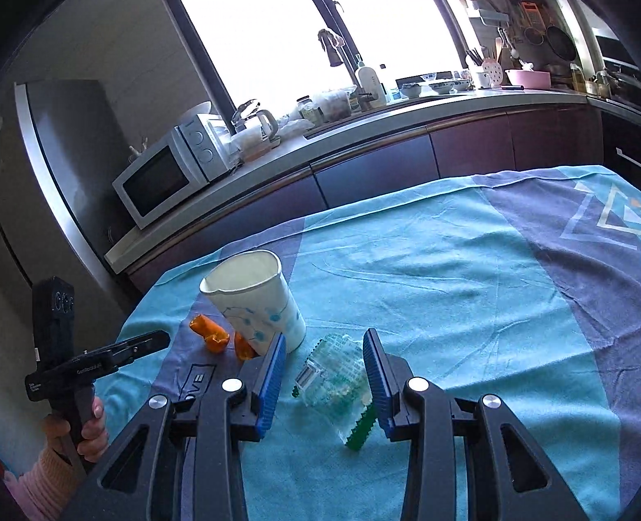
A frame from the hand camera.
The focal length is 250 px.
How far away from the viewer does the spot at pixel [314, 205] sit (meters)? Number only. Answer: 0.663
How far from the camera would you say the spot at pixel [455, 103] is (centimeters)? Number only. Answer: 53.9
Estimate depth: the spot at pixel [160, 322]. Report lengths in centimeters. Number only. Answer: 33.2
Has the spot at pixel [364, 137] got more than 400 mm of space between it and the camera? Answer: yes
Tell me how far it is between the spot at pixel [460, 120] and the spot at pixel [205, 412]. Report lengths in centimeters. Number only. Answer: 80.0
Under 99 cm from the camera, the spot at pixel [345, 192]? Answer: yes
